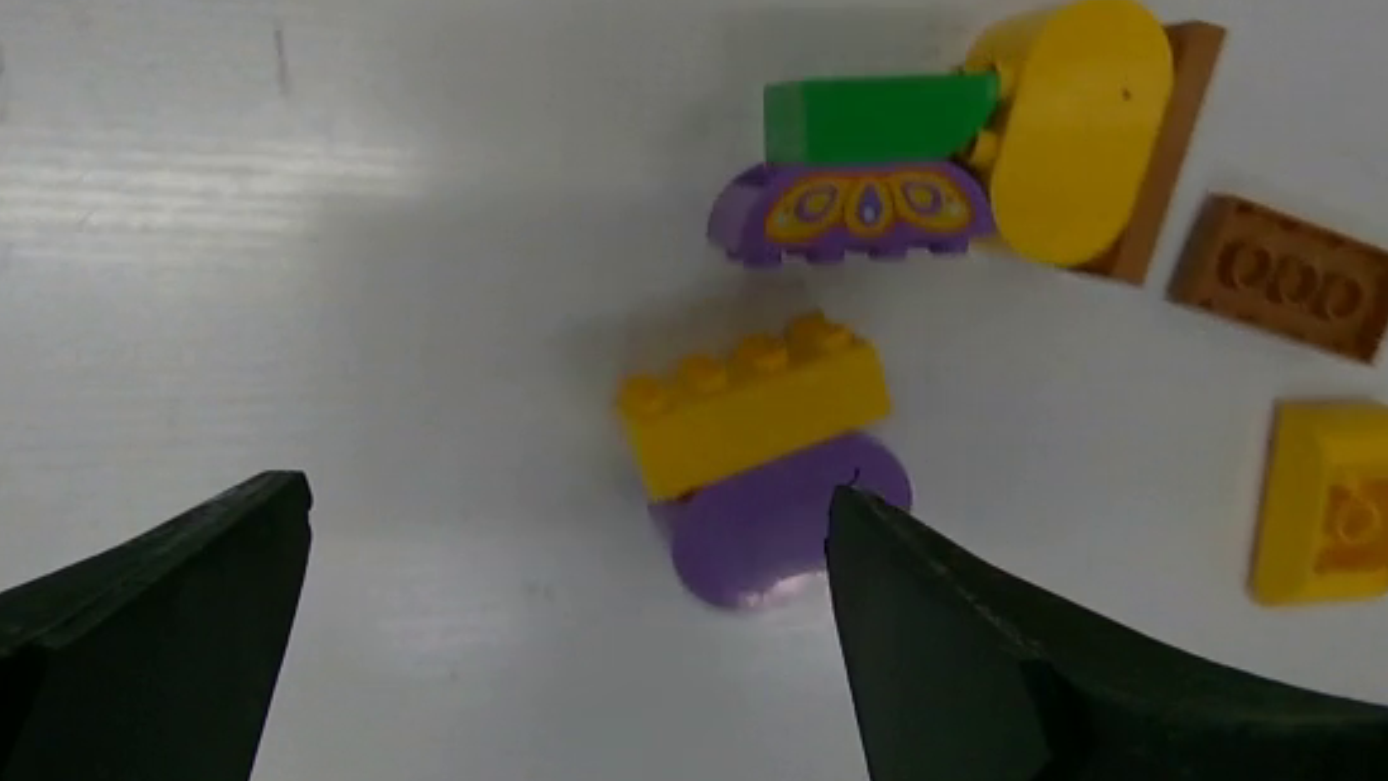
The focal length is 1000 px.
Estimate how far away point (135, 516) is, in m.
0.256
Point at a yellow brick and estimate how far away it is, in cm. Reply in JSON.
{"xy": [711, 420], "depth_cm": 23.8}
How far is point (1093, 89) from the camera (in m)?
0.230
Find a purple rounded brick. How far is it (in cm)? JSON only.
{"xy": [812, 213], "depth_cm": 22.9}
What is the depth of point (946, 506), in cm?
28.6
